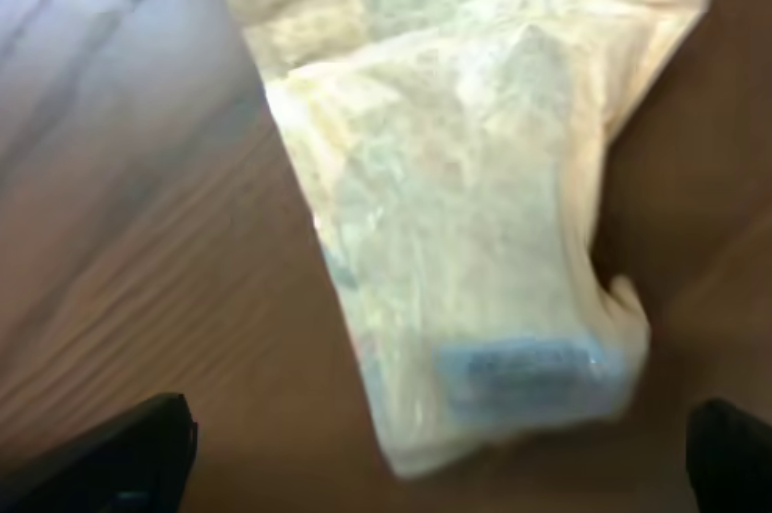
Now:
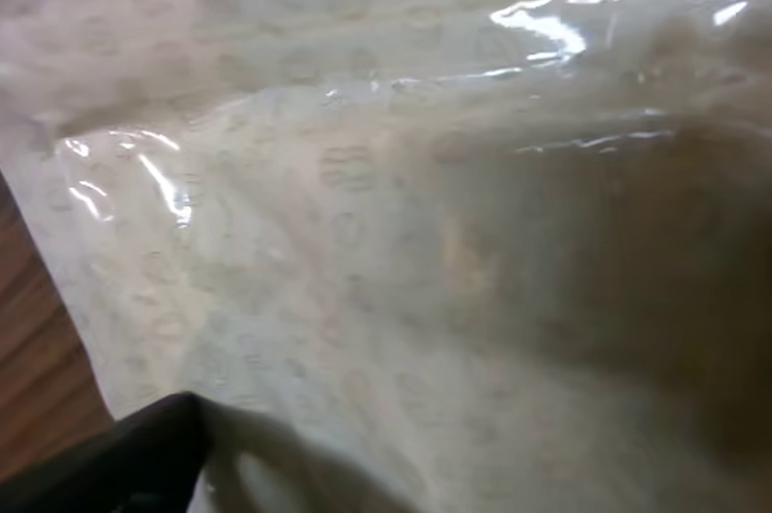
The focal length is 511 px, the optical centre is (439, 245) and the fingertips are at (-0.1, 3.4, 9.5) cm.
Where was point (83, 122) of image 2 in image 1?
[304, 59]
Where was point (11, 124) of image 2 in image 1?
[273, 64]
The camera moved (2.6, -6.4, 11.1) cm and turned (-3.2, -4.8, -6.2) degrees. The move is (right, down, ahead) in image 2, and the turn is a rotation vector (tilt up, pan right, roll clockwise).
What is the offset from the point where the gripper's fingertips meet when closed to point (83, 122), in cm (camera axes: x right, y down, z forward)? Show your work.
Match in image 1: (304, 59)
Lens distortion: small
Without the rotation = (304, 59) rotated by (3.2, 4.8, 6.2) degrees = (369, 18)
Parallax in x = 369 - 83 = 286 px
Pixels from centre = 369 - 439 = -70 px
Depth = (focal length * move right - pixels from centre * move ahead) / parallax = (511 * 2.6 - (-70) * 11.1) / 286 = (1328.6 - (-777)) / 286 = 2105.6 / 286 = 7.4 cm
Right of the camera = (x - centre x) * depth / focal length = (83 - 439) * 7.4 / 511 = -5.2 cm
Down from the camera = (y - centre y) * depth / focal length = (122 - 245) * 7.4 / 511 = -1.8 cm
Offset = (right, down, depth) - fingertips = (-5.2, -1.8, 7.4) - (-0.1, 3.4, 9.5) = (-5.1, -5.2, -2.1) cm
Between the fingers? no
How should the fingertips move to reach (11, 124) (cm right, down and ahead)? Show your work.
Match in image 1: (273, 64)
Lens distortion: small
Without the rotation = (273, 64) rotated by (3.2, 4.8, 6.2) degrees = (338, 21)
Parallax in x = 338 - 11 = 327 px
Pixels from centre = 338 - 439 = -101 px
Depth = (focal length * move right - pixels from centre * move ahead) / parallax = (511 * 2.6 - (-101) * 11.1) / 327 = (1328.6 - (-1121.1)) / 327 = 2449.7 / 327 = 7.5 cm
Right of the camera = (x - centre x) * depth / focal length = (11 - 439) * 7.5 / 511 = -6.3 cm
Down from the camera = (y - centre y) * depth / focal length = (124 - 245) * 7.5 / 511 = -1.8 cm
Offset = (right, down, depth) - fingertips = (-6.3, -1.8, 7.5) - (-0.1, 3.4, 9.5) = (-6.2, -5.2, -2.0) cm
Between the fingers? no
